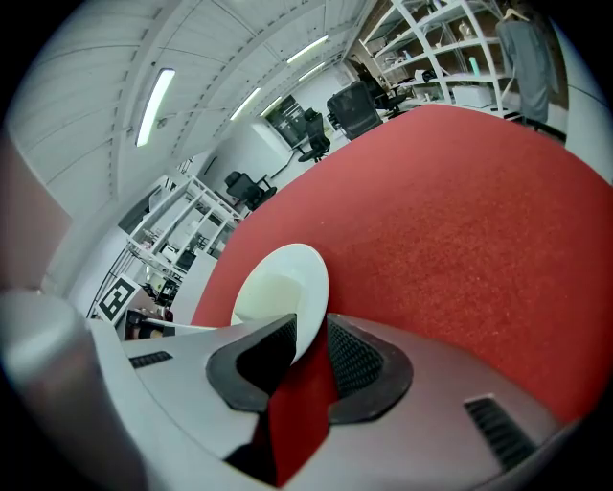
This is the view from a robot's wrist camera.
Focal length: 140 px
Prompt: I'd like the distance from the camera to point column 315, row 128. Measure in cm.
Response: 196.5 centimeters

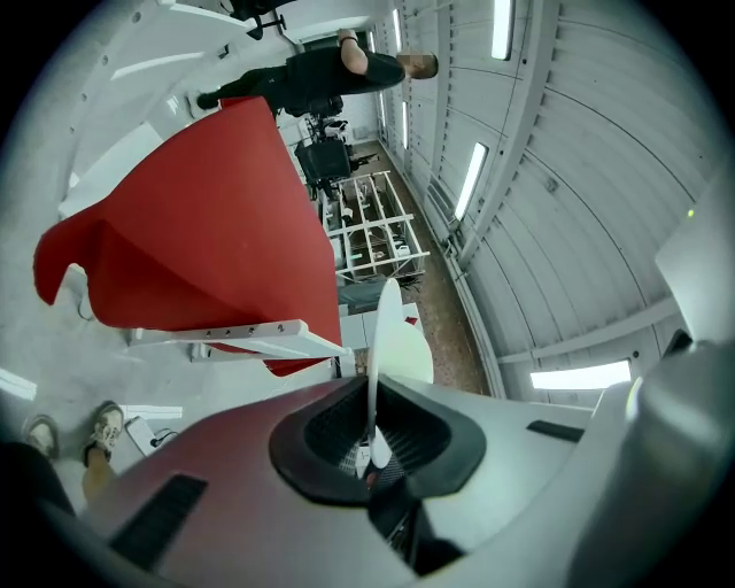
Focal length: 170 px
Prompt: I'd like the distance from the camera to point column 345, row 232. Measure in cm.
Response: 302.5 centimeters

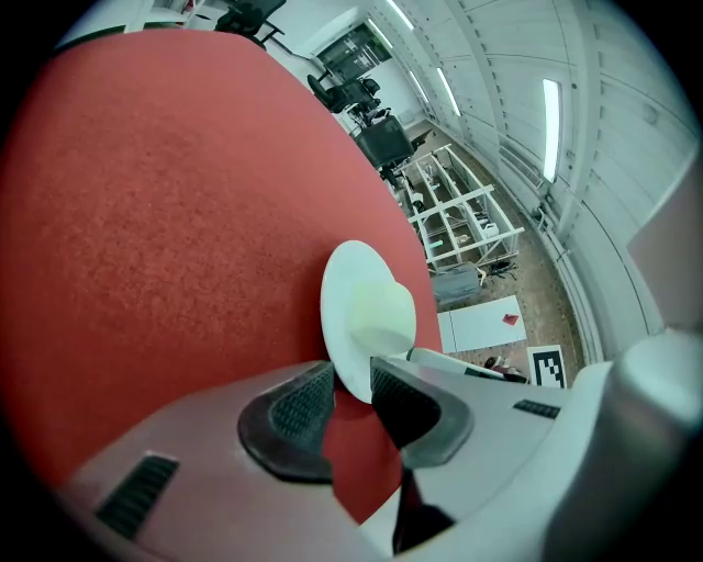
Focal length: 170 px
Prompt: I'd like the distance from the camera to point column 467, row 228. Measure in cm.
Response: 217.8 centimeters

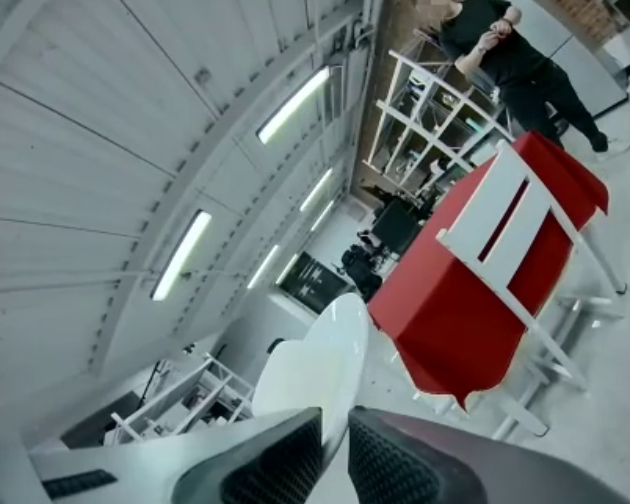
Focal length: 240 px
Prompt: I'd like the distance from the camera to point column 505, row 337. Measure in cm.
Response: 48.3 centimeters

